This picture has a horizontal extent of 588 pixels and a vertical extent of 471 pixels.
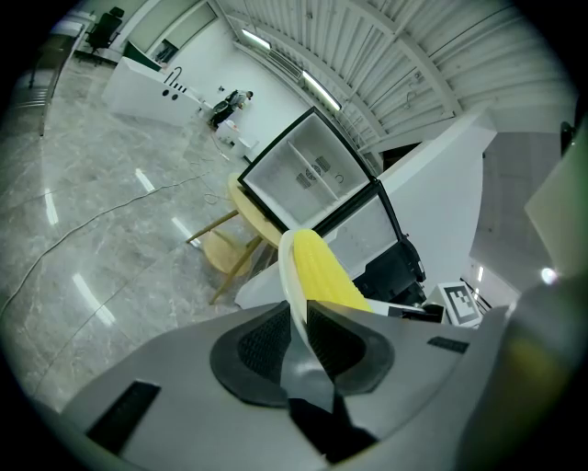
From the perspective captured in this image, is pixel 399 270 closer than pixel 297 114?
Yes

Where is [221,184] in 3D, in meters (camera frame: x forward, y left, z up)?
(1.879, 1.119, 0.763)

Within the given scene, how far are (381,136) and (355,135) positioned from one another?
99.8 centimetres

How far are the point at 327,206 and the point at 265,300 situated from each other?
770 mm

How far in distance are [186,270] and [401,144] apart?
3.294m

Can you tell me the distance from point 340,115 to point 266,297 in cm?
425.3

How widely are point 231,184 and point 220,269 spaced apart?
0.502m

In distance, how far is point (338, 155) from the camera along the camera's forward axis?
2.069 ft

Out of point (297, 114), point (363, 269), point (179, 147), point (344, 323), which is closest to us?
point (344, 323)

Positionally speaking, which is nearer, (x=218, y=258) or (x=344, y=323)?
(x=344, y=323)

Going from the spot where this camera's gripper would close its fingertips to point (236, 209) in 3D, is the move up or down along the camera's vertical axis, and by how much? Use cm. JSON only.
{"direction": "up", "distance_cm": 15.3}

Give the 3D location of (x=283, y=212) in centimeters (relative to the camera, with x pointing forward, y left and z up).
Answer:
(72.4, 6.7, 12.2)

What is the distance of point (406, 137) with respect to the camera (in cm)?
157.7

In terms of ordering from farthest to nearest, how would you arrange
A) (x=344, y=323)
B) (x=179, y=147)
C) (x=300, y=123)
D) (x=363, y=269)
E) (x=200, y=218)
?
(x=179, y=147), (x=200, y=218), (x=363, y=269), (x=300, y=123), (x=344, y=323)

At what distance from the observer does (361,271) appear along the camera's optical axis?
0.733 meters

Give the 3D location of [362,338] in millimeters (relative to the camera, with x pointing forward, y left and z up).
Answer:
(53, -32, -50)

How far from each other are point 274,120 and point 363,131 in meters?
2.459

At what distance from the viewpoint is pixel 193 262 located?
2.919ft

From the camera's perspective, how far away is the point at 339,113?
2799 mm

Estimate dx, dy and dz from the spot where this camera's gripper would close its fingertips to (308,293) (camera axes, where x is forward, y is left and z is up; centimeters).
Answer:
(2.1, -0.4, -0.5)

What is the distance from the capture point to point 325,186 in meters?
0.606

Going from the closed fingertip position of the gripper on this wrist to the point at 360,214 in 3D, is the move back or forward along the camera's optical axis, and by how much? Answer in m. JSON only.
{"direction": "forward", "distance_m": 0.456}

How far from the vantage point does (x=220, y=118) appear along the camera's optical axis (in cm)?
287.7

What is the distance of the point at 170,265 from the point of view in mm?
724

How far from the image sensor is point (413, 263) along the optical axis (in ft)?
3.092

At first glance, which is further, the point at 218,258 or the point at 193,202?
the point at 193,202

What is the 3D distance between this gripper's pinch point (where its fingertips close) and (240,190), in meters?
0.614
